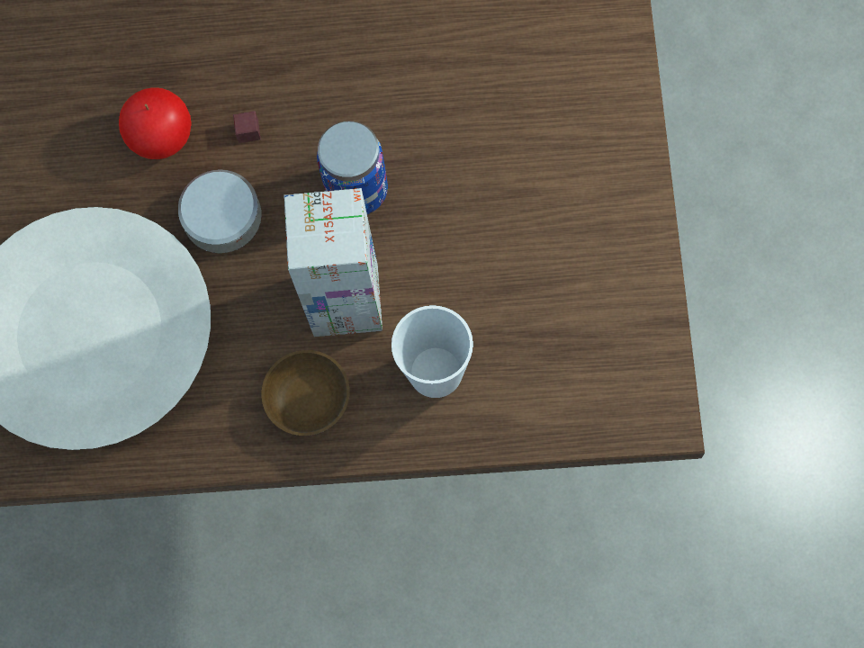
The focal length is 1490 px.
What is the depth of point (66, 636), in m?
2.37
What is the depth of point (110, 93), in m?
1.66
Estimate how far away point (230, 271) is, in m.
1.59
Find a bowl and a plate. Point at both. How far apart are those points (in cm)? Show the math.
Bowl: pixel (305, 392), depth ≈ 154.2 cm
Plate: pixel (96, 327), depth ≈ 157.2 cm
Difference in the image plane ≈ 23.3 cm
Depth difference = 157.2 − 154.2 = 3.0 cm
Total distance = √(difference in the image plane² + depth difference²) = √(23.3² + 3.0²) = 23.5 cm
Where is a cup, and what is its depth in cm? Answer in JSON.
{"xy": [432, 349], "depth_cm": 155.1}
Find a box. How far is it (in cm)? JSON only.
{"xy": [333, 261], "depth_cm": 136.1}
